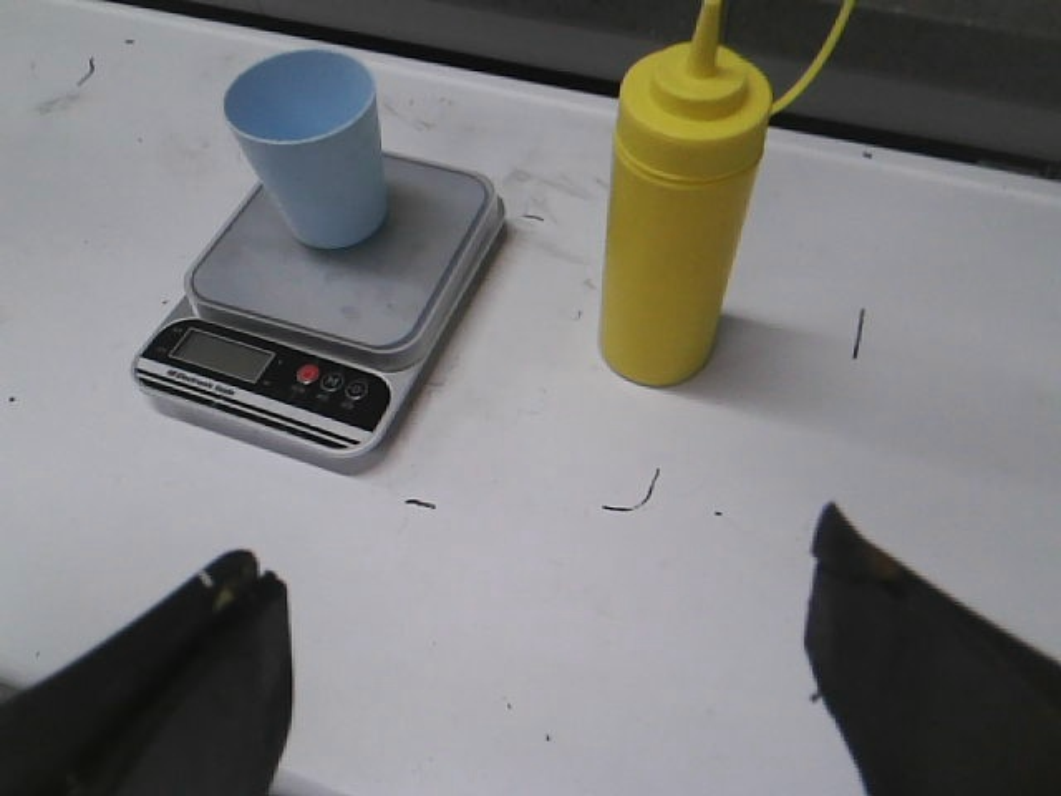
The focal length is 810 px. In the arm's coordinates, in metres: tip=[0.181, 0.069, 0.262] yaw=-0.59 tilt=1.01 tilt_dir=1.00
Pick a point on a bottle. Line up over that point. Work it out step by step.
Bottle: pixel (670, 231)
Spot straight below the gripper: below the picture
Gap right in the picture ~ 0.053 m
Gap up in the picture ~ 0.217 m
Picture right, in the arm's axes = (cos(yaw), sin(yaw)) = (cos(-0.59), sin(-0.59)) = (0.831, -0.556)
Picture up, in the arm's axes = (-sin(yaw), cos(yaw)) = (0.556, 0.831)
Move = gap right * picture right + gap up * picture up = 0.053 * (0.831, -0.556) + 0.217 * (0.556, 0.831) = (0.165, 0.151) m
Target = tip + move = (0.181, 0.069) + (0.165, 0.151) = (0.346, 0.220) m
Distance to move = sqrt(0.165**2 + 0.151**2) = 0.224 m
Lined up before the move (within 0.02 m)? 0.224 >= 0.02, so no
